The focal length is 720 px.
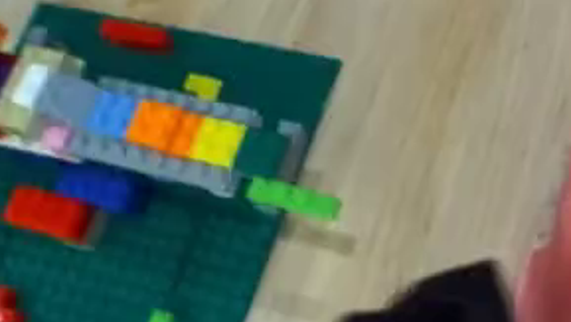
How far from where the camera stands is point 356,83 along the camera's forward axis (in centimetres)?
32.1

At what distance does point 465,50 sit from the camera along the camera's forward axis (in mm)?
313

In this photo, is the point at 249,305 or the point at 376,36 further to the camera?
the point at 376,36

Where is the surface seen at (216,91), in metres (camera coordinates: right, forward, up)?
(-0.029, 0.331, 0.030)

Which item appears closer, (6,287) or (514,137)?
(514,137)

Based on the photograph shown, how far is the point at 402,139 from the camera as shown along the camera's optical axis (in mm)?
304

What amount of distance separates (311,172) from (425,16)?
89 mm

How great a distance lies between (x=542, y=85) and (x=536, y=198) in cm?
5.1

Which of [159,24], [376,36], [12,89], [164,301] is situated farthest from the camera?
[159,24]

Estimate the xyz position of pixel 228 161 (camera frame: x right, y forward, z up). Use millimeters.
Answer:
(-19, 254, 0)

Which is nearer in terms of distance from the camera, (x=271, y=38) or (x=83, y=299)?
(x=83, y=299)

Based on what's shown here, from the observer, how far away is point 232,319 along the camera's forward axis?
28.8 centimetres

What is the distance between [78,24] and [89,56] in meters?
0.02

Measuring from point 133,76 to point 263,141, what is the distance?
119 mm

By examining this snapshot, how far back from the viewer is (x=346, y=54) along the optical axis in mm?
329

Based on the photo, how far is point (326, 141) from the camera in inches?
12.33

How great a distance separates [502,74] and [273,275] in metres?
0.13

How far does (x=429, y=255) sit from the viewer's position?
0.913 feet

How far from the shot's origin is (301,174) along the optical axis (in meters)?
0.31

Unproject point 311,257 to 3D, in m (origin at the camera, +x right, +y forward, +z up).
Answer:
(0.011, 0.292, -0.039)

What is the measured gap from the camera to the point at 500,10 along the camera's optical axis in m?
0.32

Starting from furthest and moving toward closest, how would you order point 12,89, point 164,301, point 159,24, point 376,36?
point 159,24, point 376,36, point 164,301, point 12,89

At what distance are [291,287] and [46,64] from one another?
120mm
